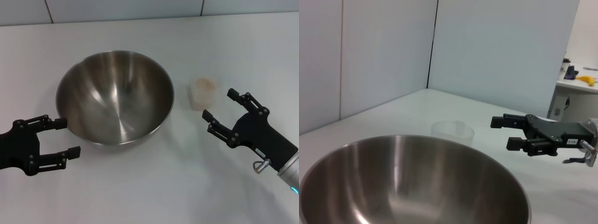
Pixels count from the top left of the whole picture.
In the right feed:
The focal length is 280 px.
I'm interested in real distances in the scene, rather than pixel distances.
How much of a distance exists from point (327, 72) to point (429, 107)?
30.4 centimetres

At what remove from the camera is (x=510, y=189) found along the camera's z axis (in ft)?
1.079

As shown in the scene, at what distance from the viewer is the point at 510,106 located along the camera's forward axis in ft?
2.986

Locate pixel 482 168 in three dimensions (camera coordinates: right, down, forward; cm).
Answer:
(4.8, 7.2, 36.7)

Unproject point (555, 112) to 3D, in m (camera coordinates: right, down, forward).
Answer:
(0.749, -0.007, 1.946)

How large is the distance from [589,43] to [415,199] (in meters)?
2.534

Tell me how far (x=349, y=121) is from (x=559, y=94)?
1.617 metres

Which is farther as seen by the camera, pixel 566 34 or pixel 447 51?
pixel 447 51

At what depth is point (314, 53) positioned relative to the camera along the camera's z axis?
501 millimetres

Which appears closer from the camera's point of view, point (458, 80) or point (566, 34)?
point (566, 34)

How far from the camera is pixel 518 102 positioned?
0.900 meters

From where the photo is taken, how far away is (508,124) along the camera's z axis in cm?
47.0

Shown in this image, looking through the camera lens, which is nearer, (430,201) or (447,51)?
(430,201)

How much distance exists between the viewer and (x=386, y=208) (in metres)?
0.366

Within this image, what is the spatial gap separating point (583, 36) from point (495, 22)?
1.944m

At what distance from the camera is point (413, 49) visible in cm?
81.9

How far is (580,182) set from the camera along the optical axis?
1.686 feet
